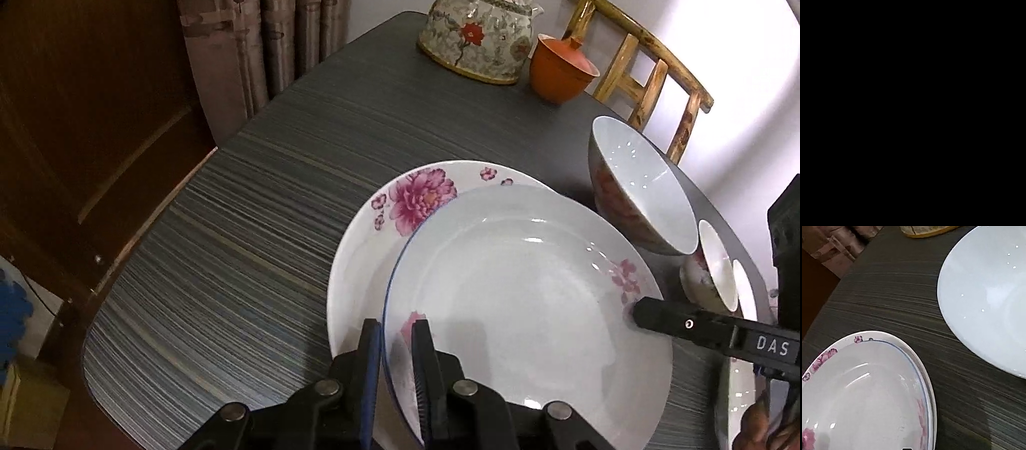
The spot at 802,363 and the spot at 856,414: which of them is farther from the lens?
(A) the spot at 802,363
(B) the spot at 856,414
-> A
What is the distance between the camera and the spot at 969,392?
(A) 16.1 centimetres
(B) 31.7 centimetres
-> A
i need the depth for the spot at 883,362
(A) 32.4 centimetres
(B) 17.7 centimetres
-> B
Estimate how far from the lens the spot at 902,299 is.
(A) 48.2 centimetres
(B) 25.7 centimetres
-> B
